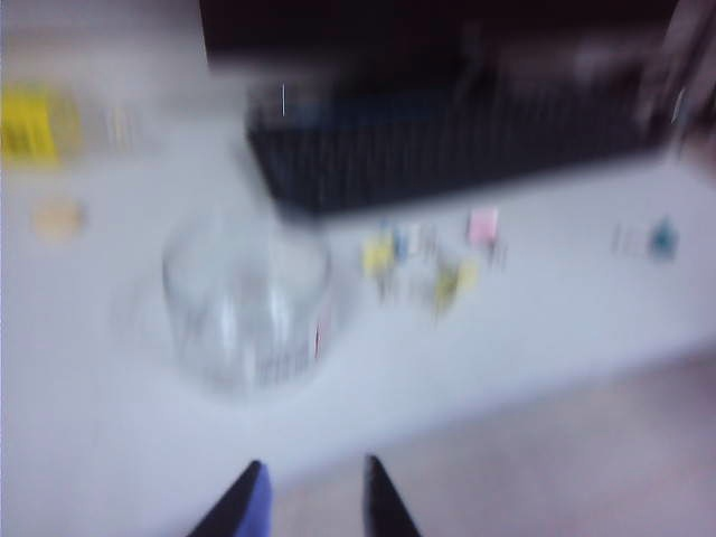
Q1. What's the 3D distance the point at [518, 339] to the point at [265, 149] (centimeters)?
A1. approximately 27.9 centimeters

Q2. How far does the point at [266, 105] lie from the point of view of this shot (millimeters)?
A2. approximately 597 millimeters

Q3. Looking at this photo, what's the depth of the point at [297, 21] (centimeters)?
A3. approximately 47.7 centimeters

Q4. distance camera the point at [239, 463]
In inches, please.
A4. approximately 10.9 inches

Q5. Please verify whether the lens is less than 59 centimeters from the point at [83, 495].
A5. yep

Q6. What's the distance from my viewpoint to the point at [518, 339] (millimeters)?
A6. approximately 357 millimeters

